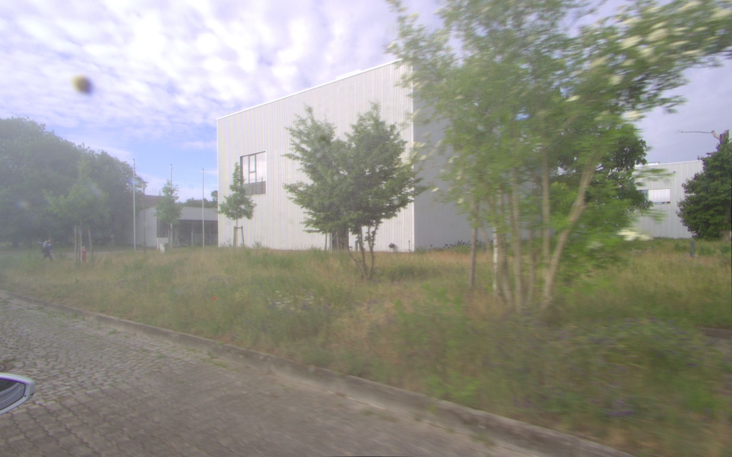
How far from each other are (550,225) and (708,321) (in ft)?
11.9

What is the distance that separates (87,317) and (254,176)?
35.0m

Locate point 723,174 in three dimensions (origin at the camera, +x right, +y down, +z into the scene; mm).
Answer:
(39138, -6442, 41070)

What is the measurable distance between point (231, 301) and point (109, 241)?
62137 mm

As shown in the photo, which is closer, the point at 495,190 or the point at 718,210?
the point at 495,190

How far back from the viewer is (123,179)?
196ft

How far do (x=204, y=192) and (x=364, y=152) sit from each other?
3373 cm

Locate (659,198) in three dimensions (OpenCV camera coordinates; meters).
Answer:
(57.96, -7.04, 74.01)

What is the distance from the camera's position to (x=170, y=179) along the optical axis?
31.1m

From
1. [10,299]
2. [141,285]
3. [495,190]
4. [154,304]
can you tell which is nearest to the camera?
[495,190]

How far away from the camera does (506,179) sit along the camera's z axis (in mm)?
4671

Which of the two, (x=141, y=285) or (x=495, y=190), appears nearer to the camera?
(x=495, y=190)

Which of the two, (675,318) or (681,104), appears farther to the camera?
(675,318)

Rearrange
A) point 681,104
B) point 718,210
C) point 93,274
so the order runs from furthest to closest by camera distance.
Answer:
point 718,210, point 93,274, point 681,104

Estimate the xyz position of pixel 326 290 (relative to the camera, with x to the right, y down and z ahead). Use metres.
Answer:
(-0.72, 0.96, 6.83)

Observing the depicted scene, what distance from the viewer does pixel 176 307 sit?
6.63 m

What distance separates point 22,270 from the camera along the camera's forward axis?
15.5 metres

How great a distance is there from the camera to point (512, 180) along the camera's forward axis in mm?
4295

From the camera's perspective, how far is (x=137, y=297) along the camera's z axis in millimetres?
7658

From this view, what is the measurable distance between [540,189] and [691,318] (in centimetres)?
338

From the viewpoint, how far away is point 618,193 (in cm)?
338

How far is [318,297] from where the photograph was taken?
634cm

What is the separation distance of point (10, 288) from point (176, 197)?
21.2 m
